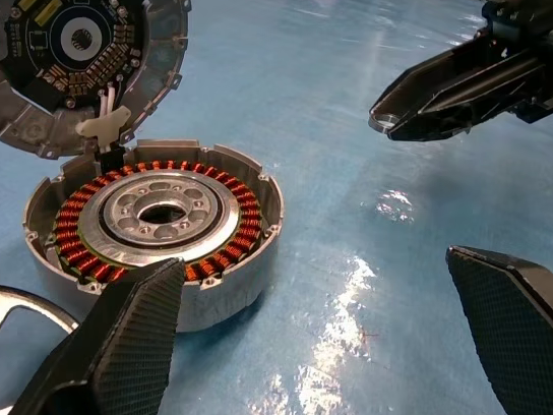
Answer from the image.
Question: Looking at this photo, is the surface at <102, 138> or the surface at <379, 194> farther from where the picture was taken?
Answer: surface at <379, 194>

Question: Looking at this photo, is the surface at <262, 71> or the surface at <142, 67> farther from where the picture was taken?
Answer: surface at <262, 71>

Question: Looking at this photo, is the surface at <118, 231> or the surface at <504, 99> farther from where the picture was taken?
Answer: surface at <504, 99>

